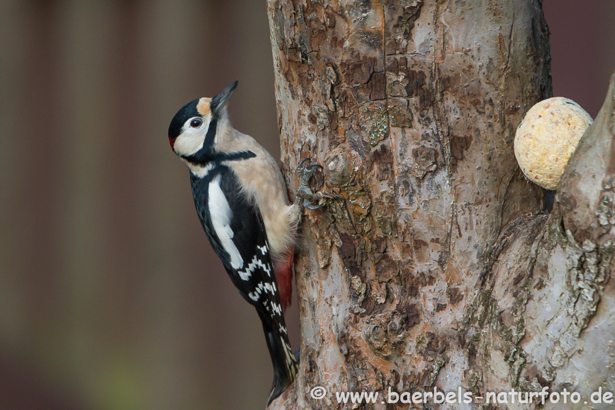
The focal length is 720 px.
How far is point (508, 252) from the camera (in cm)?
52.1
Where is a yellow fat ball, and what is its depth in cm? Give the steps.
Pixel: (549, 139)
Endpoints: (531, 180), (567, 99)
Apparent span = sqrt((567 - 531)^2 + (180 - 99)^2) = 89 px
Actual span: about 6.2 cm
Distance from the camera = focal length * actual span / apparent span = 720 * 6.2 / 89 = 50.2 cm
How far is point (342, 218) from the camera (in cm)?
55.9
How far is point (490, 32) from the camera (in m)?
0.52
